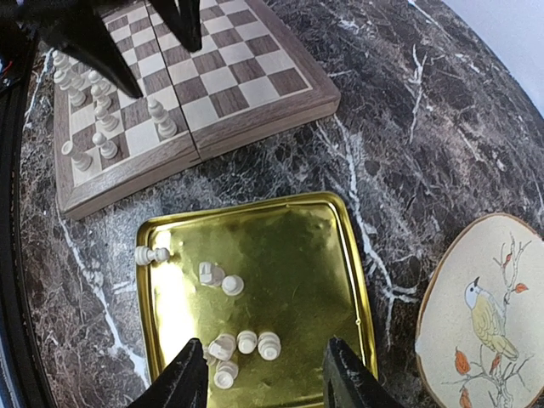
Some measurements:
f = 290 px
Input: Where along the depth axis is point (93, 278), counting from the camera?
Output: 22.7 cm
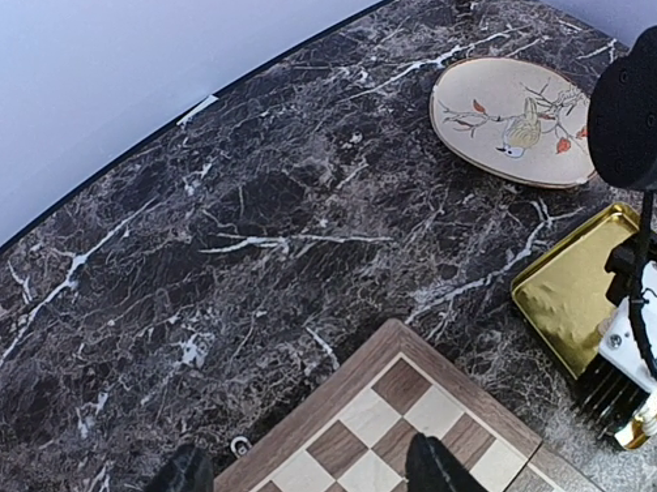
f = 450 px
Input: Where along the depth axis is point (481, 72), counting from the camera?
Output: 47.2 cm
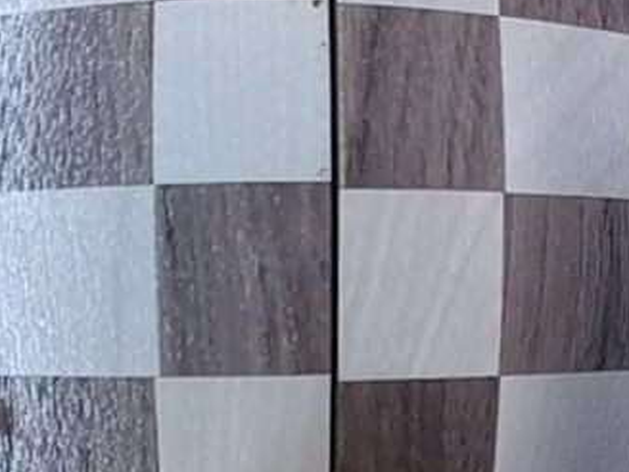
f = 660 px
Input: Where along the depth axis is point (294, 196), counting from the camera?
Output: 10.3 cm
